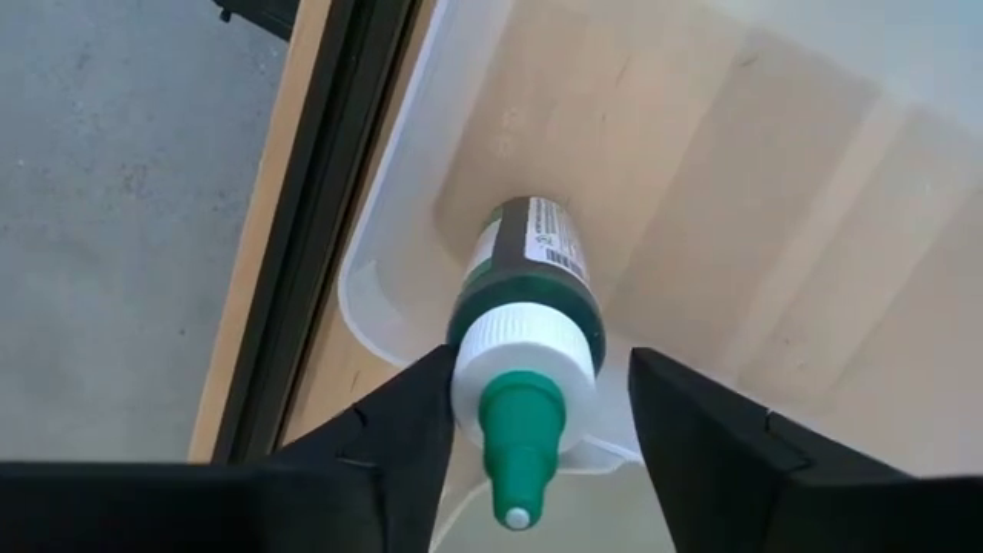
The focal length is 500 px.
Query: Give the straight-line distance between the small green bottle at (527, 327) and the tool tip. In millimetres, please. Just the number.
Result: 27
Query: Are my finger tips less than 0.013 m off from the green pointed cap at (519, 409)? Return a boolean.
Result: false
